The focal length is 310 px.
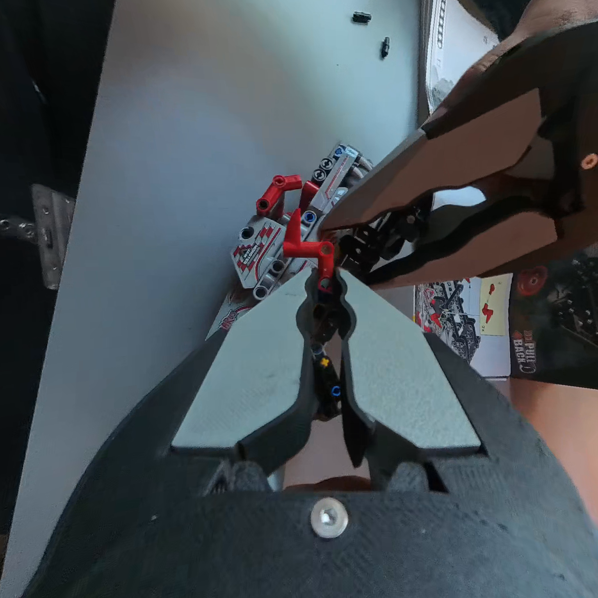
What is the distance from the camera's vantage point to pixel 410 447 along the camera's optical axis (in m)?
0.06

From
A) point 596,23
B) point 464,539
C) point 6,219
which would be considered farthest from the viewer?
point 6,219

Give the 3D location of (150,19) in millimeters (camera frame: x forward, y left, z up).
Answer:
(208, 91, 174)

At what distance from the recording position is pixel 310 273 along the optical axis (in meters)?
0.13

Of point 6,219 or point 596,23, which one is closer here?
point 596,23

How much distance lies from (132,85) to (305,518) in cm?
24.3

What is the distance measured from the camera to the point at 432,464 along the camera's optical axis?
59 mm

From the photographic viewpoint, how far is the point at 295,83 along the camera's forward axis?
243mm

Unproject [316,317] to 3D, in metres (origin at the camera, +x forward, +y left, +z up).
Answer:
(0.158, -0.010, -0.010)

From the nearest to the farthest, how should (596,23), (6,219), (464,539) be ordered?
(464,539) → (596,23) → (6,219)

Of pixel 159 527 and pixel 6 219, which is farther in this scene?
pixel 6 219

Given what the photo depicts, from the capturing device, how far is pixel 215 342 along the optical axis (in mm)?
93

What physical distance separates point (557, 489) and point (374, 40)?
347 mm

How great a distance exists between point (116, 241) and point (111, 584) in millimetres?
179

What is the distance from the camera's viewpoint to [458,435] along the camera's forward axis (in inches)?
2.49

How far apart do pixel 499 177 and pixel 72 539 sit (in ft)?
0.64

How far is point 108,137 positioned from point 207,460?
20.1cm

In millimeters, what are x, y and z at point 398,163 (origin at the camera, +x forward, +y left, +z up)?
(132, -44, 58)

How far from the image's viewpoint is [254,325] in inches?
3.91

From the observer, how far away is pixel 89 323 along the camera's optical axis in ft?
0.59

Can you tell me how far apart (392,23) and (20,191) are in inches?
12.96

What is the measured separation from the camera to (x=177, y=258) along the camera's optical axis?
20.1cm
